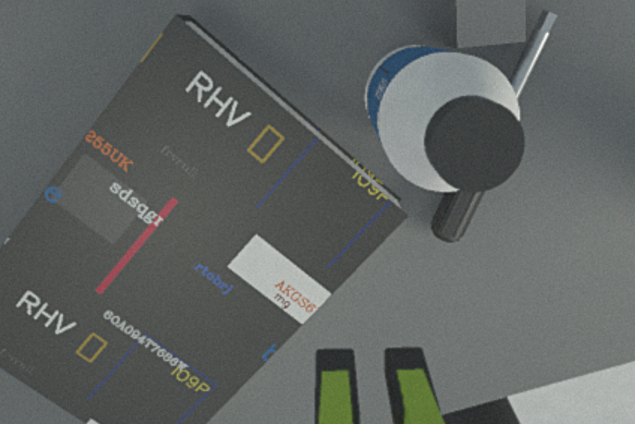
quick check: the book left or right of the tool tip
To reach the book, the hand has to go left.

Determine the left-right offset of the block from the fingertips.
Centering the tool tip on the block calls for a sideways translation of 65 mm right.

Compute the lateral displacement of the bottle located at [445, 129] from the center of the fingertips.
The left/right displacement of the bottle located at [445, 129] relative to the tool tip is 27 mm right.

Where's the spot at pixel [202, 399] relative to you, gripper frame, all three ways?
Getting the fingertips onto the spot at pixel [202, 399] requires moving 83 mm left, 134 mm down and 156 mm forward.

